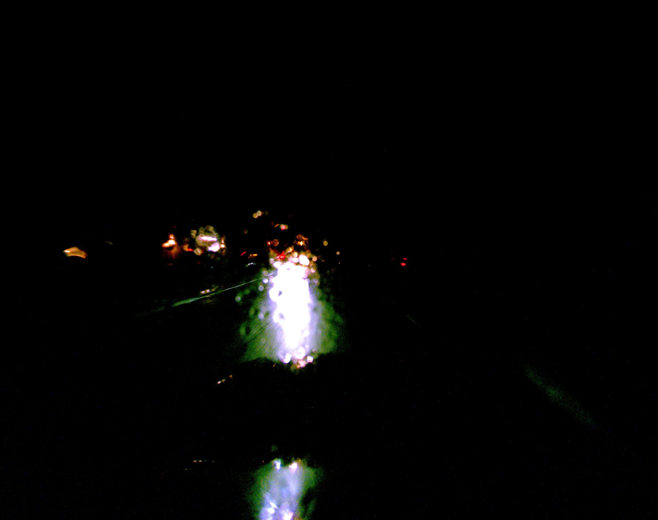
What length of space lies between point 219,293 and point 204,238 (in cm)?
2458

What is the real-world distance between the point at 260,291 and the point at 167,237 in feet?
71.1

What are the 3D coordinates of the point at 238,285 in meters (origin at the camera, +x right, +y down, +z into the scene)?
(-6.02, 1.66, 15.59)

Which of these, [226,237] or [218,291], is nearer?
[218,291]

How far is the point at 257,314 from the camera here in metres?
7.02

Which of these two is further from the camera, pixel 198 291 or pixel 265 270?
pixel 265 270

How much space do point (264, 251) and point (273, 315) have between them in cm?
2244

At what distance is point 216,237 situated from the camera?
3612 cm

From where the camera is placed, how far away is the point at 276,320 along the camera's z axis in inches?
253

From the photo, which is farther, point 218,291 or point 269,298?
point 218,291

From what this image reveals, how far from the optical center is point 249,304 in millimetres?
8864

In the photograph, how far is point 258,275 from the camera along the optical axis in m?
23.4

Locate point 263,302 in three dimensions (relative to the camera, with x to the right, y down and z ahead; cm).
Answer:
(-255, 158, 900)

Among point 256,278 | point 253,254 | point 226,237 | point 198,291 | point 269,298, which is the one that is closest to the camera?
point 269,298

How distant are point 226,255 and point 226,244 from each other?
1.71m

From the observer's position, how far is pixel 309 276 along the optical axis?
2407cm

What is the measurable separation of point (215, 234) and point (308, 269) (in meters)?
18.9

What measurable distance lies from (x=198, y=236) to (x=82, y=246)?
12.2 meters

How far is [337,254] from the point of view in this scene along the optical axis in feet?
148

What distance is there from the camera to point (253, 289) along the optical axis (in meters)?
13.1

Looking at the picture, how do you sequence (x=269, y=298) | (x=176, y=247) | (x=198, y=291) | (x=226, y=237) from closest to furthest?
(x=269, y=298), (x=198, y=291), (x=176, y=247), (x=226, y=237)

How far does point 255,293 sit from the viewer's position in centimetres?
1186

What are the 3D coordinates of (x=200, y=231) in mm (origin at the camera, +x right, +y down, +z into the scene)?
(-17726, -3597, 32836)
